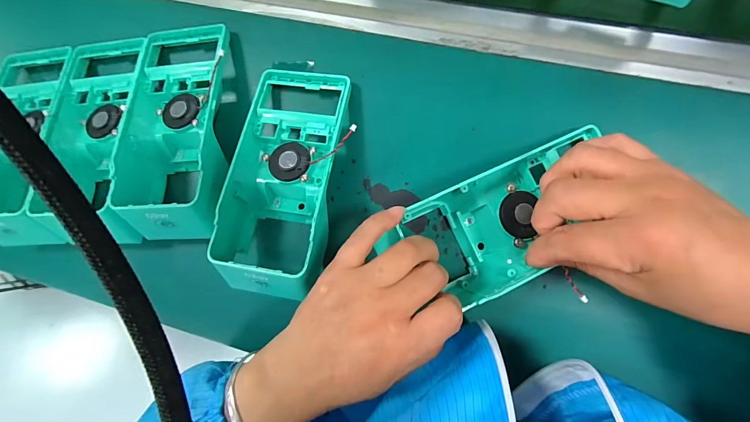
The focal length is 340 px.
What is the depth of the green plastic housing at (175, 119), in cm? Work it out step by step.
Opposite edges: (190, 27), (160, 240)
Physical size ≈ 18.3 cm
Size in the image = √((190 − 160)² + (240 − 27)²) = 215 px
Distance from the camera = focal length × physical size / size in the image = 340 × 18.3 / 215 = 28.9 cm
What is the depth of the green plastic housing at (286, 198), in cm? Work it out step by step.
Opposite edges: (298, 71), (259, 293)
Physical size ≈ 18.3 cm
Size in the image = √((298 − 259)² + (293 − 71)²) = 225 px
Distance from the camera = focal length × physical size / size in the image = 340 × 18.3 / 225 = 27.7 cm
